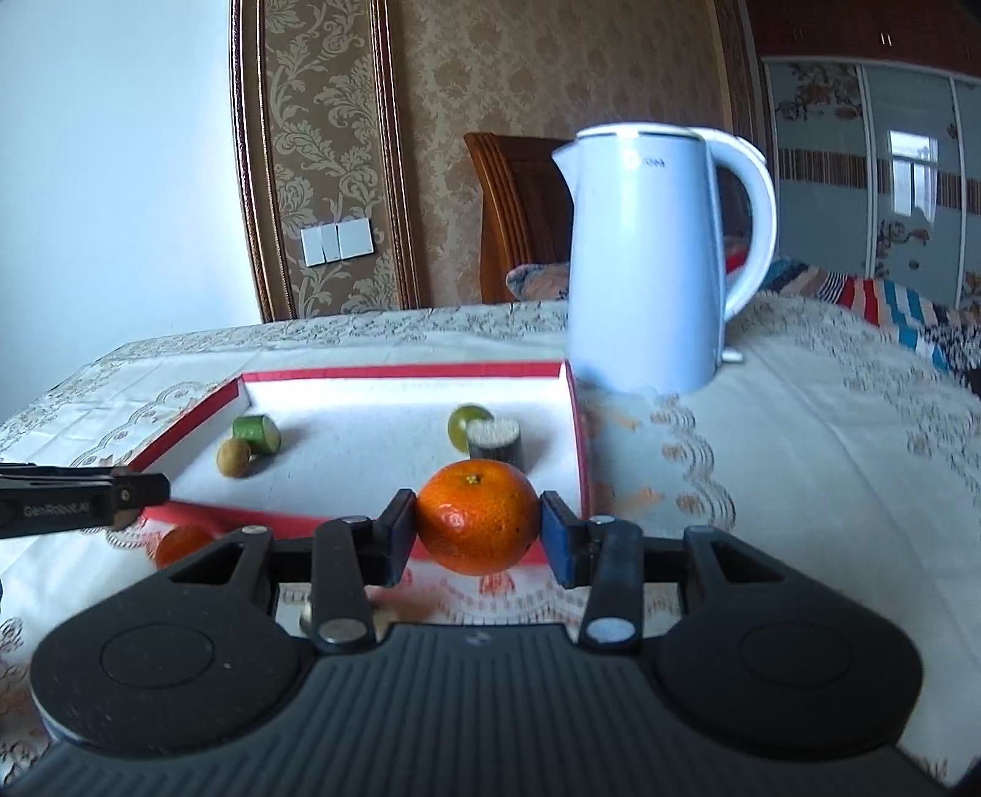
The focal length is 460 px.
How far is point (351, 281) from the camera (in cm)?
107.2
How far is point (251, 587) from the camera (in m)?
0.065
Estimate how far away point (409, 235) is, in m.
1.126
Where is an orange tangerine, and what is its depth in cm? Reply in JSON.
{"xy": [479, 518], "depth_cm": 12.1}
